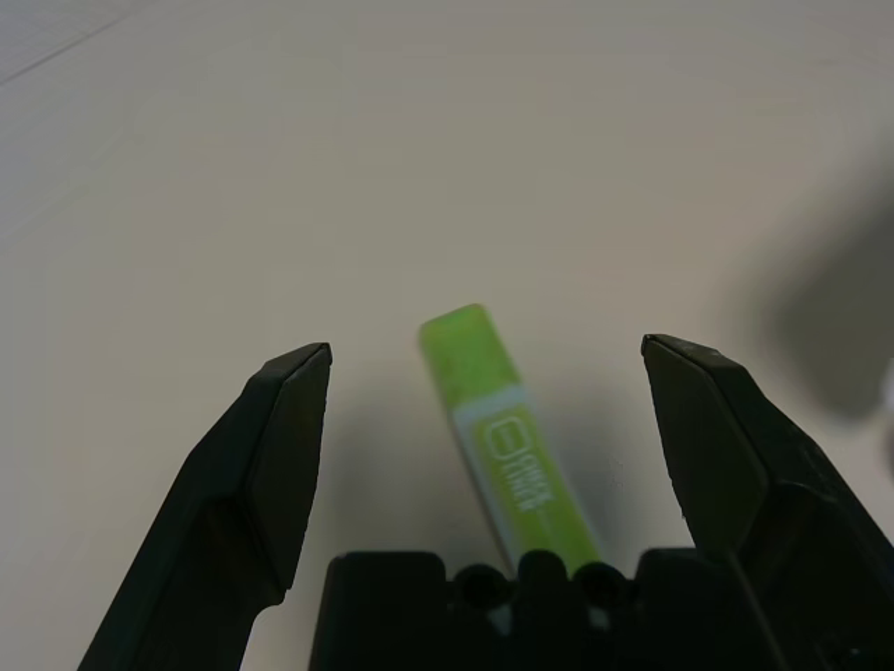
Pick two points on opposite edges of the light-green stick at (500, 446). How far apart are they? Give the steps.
Actual span ~ 2.4 cm
Edges: (465, 463), (538, 429)
Span in pixels = sqrt((538 - 465)**2 + (463 - 429)**2) = 81 px
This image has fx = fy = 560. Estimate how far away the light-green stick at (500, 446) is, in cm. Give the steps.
Distance = focal length * actual span / span in pixels = 560 * 2.4 / 81 = 16.6 cm
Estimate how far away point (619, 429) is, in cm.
16.8
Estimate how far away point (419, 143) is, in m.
0.238
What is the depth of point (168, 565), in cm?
6.7
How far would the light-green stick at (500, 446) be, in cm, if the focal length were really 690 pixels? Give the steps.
Distance = focal length * actual span / span in pixels = 690 * 2.4 / 81 = 20.4 cm
